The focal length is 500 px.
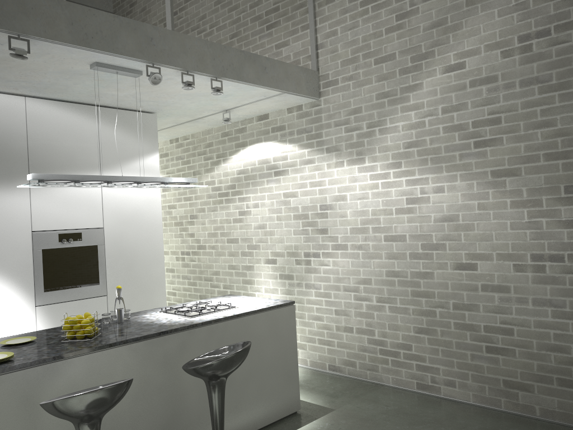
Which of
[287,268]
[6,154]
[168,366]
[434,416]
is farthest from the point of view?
[287,268]

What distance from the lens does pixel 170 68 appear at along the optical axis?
4078 millimetres

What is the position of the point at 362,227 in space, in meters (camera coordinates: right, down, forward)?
(0.78, 0.13, 5.08)

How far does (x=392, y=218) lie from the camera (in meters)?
4.84

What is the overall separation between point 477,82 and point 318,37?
192 cm

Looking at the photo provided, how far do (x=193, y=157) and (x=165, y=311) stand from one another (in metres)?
3.32

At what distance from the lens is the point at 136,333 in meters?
3.38

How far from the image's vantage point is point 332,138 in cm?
532

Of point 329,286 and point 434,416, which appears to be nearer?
point 434,416

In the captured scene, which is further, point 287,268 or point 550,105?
point 287,268

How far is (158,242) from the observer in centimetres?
559

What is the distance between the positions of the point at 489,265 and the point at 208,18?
4848 mm

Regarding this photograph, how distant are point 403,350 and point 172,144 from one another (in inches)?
178

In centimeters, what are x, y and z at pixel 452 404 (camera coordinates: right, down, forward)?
(146, 167, 437)

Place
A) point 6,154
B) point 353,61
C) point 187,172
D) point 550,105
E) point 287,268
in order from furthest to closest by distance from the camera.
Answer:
point 187,172 > point 287,268 > point 353,61 > point 6,154 > point 550,105

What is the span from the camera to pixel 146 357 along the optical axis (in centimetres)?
332

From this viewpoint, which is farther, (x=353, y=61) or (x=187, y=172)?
(x=187, y=172)

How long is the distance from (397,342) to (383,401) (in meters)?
0.59

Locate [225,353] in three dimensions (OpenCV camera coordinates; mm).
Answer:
(-408, 932, 3338)

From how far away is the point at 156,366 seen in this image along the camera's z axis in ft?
11.1

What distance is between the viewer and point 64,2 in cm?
343

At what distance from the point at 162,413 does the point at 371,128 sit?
10.5 ft

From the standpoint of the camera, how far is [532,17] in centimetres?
391
